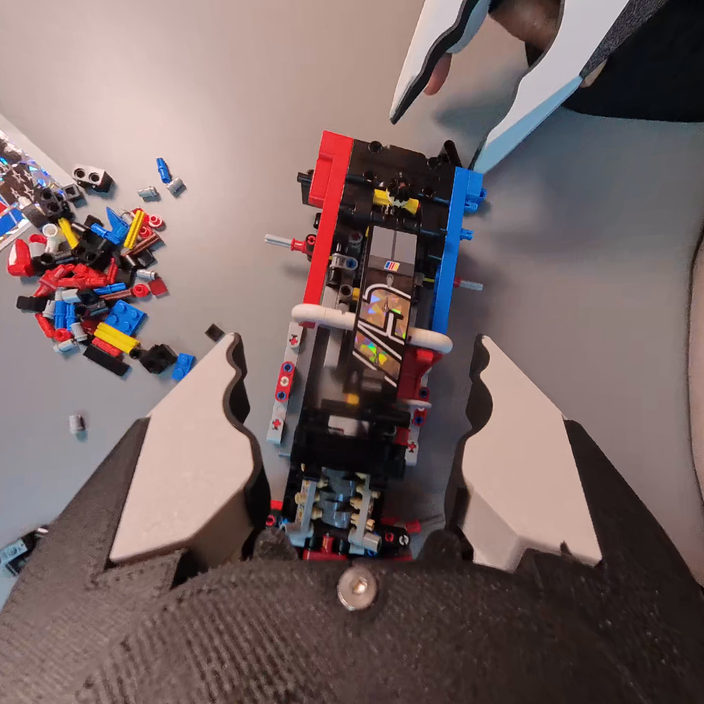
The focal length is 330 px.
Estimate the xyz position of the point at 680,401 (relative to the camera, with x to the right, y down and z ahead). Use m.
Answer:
(0.237, 0.036, 0.229)

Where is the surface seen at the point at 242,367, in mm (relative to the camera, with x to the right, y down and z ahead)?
(-40, 6, 123)

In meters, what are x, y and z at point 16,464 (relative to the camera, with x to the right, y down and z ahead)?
(-0.185, 0.062, 0.186)

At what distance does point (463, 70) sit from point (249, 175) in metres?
0.171

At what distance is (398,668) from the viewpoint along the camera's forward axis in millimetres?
41

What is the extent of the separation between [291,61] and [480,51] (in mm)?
136

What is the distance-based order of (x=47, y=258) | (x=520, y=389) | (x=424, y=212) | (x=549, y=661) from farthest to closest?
(x=47, y=258), (x=424, y=212), (x=520, y=389), (x=549, y=661)

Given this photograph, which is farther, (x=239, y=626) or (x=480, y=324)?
(x=480, y=324)

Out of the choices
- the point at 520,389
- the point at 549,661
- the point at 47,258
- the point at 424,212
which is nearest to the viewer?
the point at 549,661

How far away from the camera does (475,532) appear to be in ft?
0.223

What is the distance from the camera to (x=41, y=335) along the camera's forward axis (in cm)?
19.4

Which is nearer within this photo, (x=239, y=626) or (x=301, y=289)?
(x=239, y=626)

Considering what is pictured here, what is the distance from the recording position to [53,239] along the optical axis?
0.195m

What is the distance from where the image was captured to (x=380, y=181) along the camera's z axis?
173 mm

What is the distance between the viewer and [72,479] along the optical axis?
0.614 ft

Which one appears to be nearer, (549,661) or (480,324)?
(549,661)

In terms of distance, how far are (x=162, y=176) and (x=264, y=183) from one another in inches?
2.33

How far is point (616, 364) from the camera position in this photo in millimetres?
227

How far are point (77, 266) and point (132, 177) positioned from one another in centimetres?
6.4

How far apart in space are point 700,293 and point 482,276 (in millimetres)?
164

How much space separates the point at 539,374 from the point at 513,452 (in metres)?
0.171

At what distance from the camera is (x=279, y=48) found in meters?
0.228

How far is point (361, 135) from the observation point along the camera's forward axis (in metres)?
0.228
